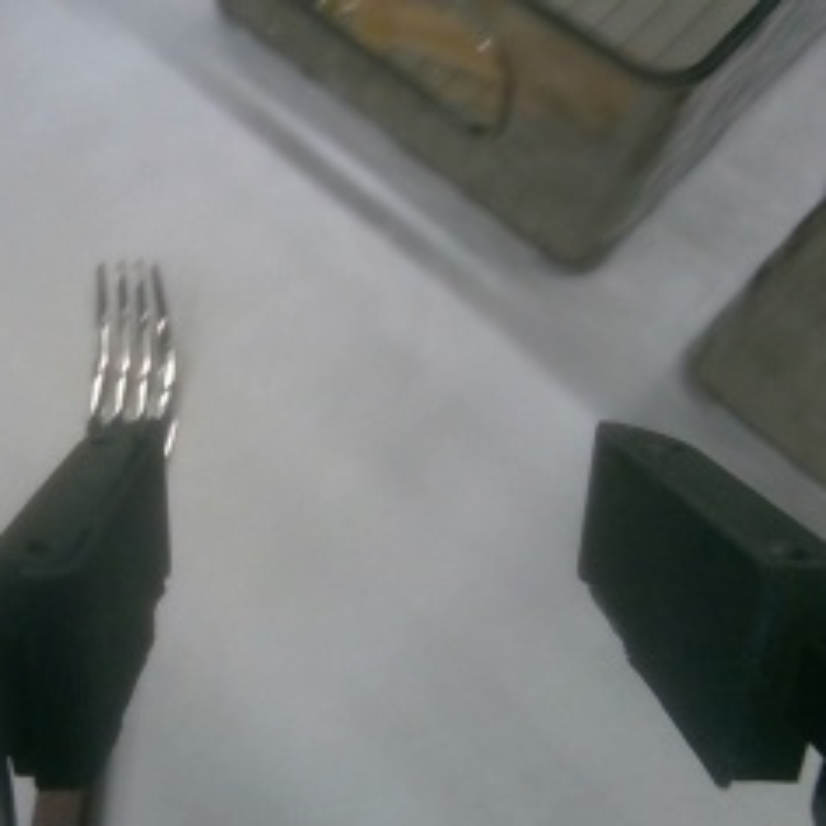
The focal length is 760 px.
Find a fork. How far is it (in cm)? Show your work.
Pixel: (134, 379)
Edge pixels: (99, 355), (172, 359)
Span in the image = sqrt((172 - 99)^2 + (359 - 355)^2) = 73 px
Actual span ≈ 2.1 cm
Depth = focal length * actual span / span in the image = 760 * 2.1 / 73 = 21.9 cm
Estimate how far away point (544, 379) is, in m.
0.200
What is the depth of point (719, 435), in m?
0.191
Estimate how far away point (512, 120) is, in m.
0.173
